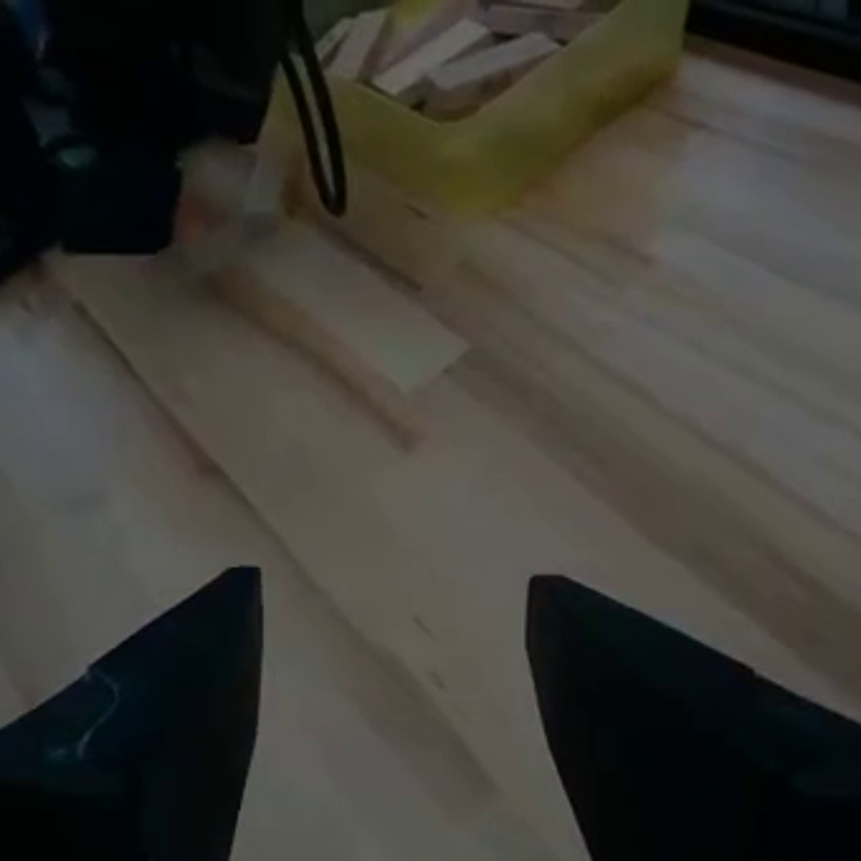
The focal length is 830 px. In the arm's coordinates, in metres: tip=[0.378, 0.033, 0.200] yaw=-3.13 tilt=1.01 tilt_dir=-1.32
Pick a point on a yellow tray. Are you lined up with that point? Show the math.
Yellow tray: pixel (462, 163)
Going straight down, the gripper lands at: (575, 858)
Offset right in the picture ≈ -0.001 m
Offset up in the picture ≈ 0.322 m
Picture right, in the arm's axes = (cos(yaw), sin(yaw)) = (cos(-3.13), sin(-3.13)) = (-1.000, -0.012)
Picture up, in the arm's axes = (-sin(yaw), cos(yaw)) = (0.012, -1.000)
Move = offset right · picture right + offset up · picture up = -0.001 · (-1.000, -0.012) + 0.322 · (0.012, -1.000) = (0.005, -0.322) m
Goal = tip + move = (0.378, 0.033) + (0.005, -0.322) = (0.383, -0.289) m
Distance to move = √(0.005² + (-0.322)²) = 0.322 m
Lined up (within 0.02 m)? 0.322 ≥ 0.02, so no
